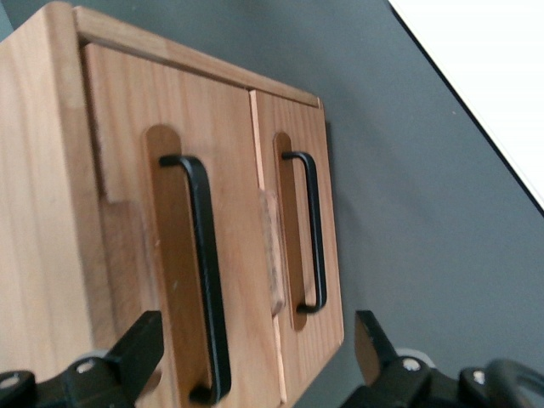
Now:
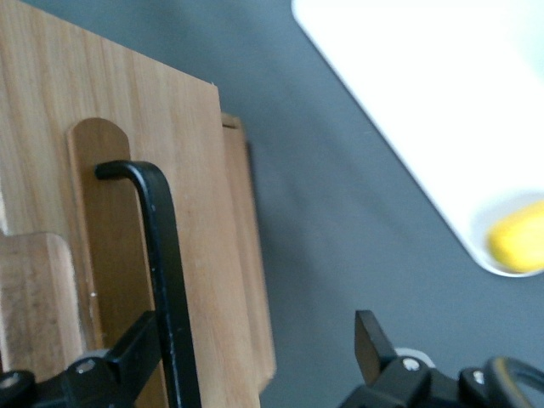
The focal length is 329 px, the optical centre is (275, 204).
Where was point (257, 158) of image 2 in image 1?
[336, 137]
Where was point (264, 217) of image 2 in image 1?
[340, 194]
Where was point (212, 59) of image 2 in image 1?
[295, 39]
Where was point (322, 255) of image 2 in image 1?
[397, 234]
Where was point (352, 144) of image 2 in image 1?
[437, 125]
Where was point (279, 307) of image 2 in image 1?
[349, 281]
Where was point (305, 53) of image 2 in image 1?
[393, 32]
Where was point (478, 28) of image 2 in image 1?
out of view
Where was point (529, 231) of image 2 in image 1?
out of view
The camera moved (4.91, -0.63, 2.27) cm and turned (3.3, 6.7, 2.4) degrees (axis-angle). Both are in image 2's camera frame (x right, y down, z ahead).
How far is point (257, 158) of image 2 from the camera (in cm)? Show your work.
Match in image 1: (336, 137)
Lens distortion: small
Without the rotation = (336, 137) rotated by (-3.3, -6.7, -2.4) degrees = (294, 156)
Disparity in x = 294 - 257 = 37 px
Pixels from centre = 294 - 275 = 19 px
Depth = (focal length · move right - pixels from centre · move ahead) / disparity = (329 · 4.91 - 19 · 2.27) / 37 = (1615.39 - 43.13) / 37 = 1572.26 / 37 = 42.5 cm
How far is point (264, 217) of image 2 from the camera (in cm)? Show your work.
Match in image 1: (340, 194)
Lens distortion: small
Without the rotation = (340, 194) rotated by (-3.3, -6.7, -2.4) degrees = (301, 211)
Disparity in x = 301 - 264 = 37 px
Pixels from centre = 301 - 275 = 26 px
Depth = (focal length · move right - pixels from centre · move ahead) / disparity = (329 · 4.91 - 26 · 2.27) / 37 = (1615.39 - 59.02) / 37 = 1556.37 / 37 = 42.1 cm
